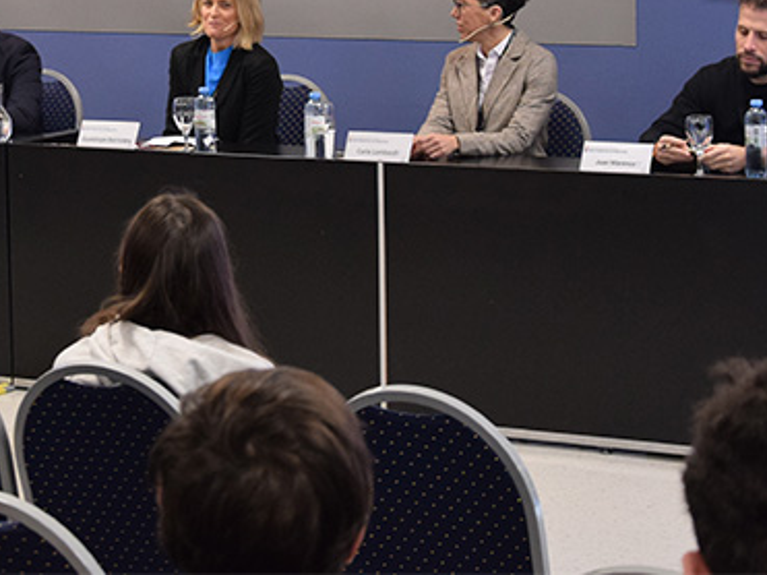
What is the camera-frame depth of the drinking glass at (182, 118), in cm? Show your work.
Edge pixels: (185, 96), (183, 144)
Real span across the view ≈ 15.3 cm
Span in the image = √((185 − 183)² + (144 − 96)²) = 48 px
Focal length ≈ 1680 px
Depth = focal length × real span / span in the image = 1680 × 15.3 / 48 = 535.5 cm
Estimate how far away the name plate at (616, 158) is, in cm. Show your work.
Edge pixels: (580, 156), (652, 159)
Real span across the view ≈ 20.0 cm
Span in the image = √((652 − 580)² + (159 − 156)²) = 72 px
Depth = focal length × real span / span in the image = 1680 × 20.0 / 72 = 466.7 cm
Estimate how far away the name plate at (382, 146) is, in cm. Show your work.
Edge pixels: (344, 144), (412, 148)
Real span across the view ≈ 19.7 cm
Span in the image = √((412 − 344)² + (148 − 144)²) = 68 px
Depth = focal length × real span / span in the image = 1680 × 19.7 / 68 = 486.7 cm
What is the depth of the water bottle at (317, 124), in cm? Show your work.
Edge pixels: (319, 90), (319, 158)
Real span across the view ≈ 20.5 cm
Span in the image = 158 − 90 = 68 px
Depth = focal length × real span / span in the image = 1680 × 20.5 / 68 = 506.5 cm
